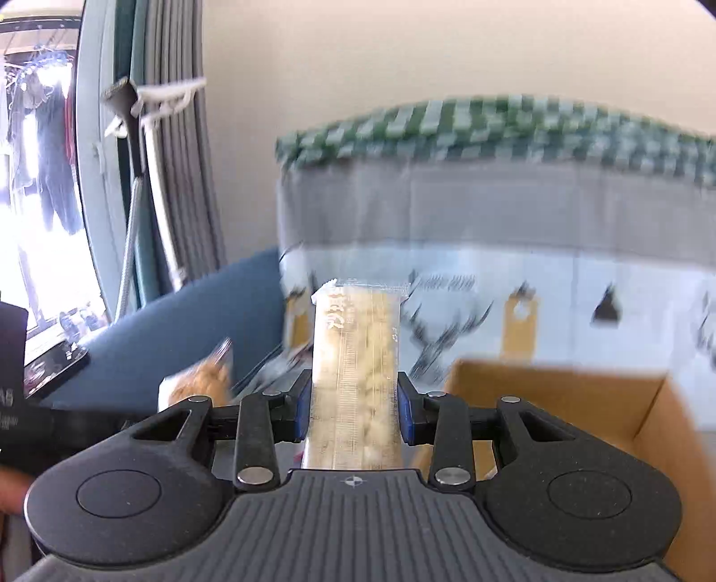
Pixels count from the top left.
Which is more close to camera, the long pale snack bar located at (356, 372) or the spot at (538, 546)? the spot at (538, 546)
If you measured from the camera, would the spot at (540, 317) or the spot at (449, 466) be closer? the spot at (449, 466)
Which has the larger depth value, the spot at (638, 272) or the spot at (103, 353)? the spot at (638, 272)
